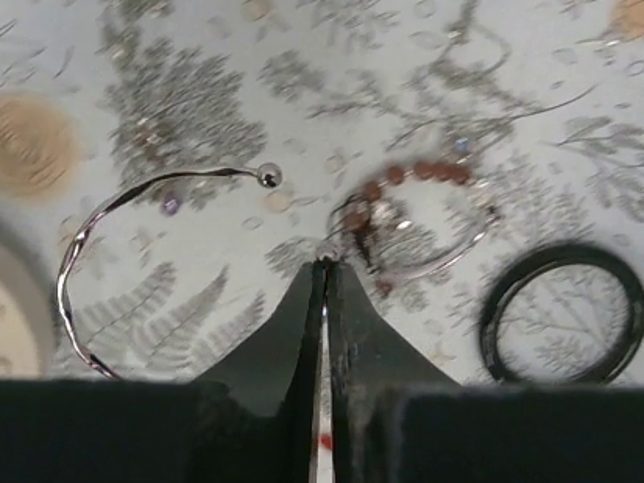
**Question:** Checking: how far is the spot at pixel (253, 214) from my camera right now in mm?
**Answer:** 241 mm

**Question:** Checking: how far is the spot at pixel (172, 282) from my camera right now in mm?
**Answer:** 247 mm

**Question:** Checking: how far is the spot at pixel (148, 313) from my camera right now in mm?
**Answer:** 251 mm

